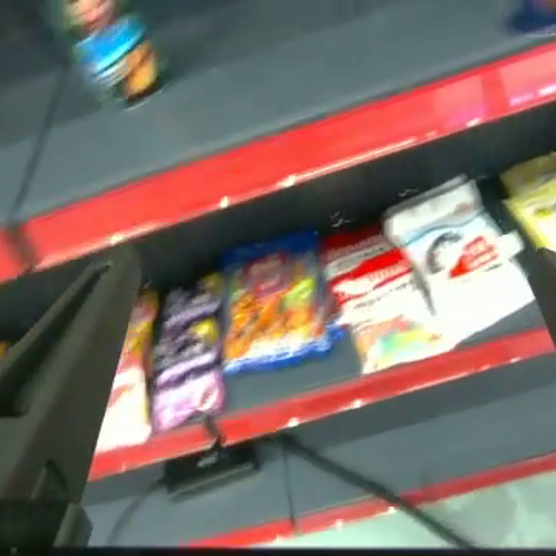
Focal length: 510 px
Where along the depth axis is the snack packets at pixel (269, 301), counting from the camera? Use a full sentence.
The estimated depth of the snack packets at pixel (269, 301) from the camera is 30.5 inches.

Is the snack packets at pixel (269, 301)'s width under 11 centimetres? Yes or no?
no

